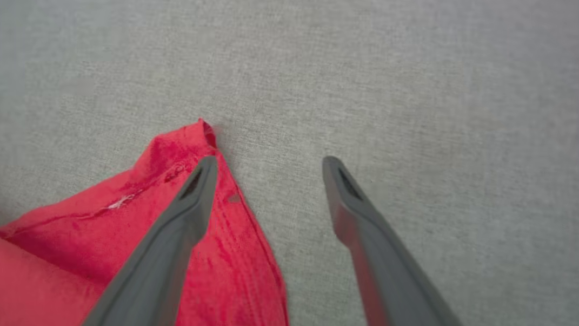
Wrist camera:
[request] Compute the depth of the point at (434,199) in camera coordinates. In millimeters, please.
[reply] 165 mm
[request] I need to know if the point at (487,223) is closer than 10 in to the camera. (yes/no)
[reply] Yes
